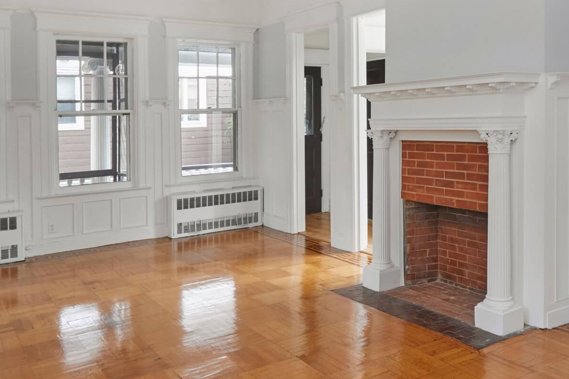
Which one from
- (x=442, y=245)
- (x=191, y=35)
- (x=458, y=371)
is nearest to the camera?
(x=458, y=371)

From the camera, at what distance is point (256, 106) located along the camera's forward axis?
25.5 feet

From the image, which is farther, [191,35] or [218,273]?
[191,35]

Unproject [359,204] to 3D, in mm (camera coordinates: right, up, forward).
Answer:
(786, -149, 6333)

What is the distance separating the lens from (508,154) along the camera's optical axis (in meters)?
3.84

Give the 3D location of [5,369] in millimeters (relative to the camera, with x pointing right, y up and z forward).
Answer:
(-1538, -1002, 3725)

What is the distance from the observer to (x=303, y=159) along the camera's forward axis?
725 centimetres

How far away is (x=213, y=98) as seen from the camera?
765cm

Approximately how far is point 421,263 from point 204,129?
3570 mm

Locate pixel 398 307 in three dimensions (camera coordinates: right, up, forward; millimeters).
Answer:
(833, -855, 4474)

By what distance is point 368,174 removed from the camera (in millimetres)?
8282

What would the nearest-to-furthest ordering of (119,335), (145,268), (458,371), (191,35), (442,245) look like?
(458,371) → (119,335) → (442,245) → (145,268) → (191,35)

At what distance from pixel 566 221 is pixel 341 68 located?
3.03m

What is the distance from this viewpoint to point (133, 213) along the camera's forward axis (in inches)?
282

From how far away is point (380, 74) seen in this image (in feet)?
28.1

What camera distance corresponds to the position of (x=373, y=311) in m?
4.44

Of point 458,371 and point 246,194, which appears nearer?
point 458,371

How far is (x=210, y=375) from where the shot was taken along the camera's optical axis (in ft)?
11.5

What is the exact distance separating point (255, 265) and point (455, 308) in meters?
2.16

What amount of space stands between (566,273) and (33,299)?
3.96 meters

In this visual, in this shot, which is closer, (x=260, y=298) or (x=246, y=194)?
(x=260, y=298)

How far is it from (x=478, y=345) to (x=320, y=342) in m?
0.97

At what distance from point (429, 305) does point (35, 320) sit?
2.76 meters
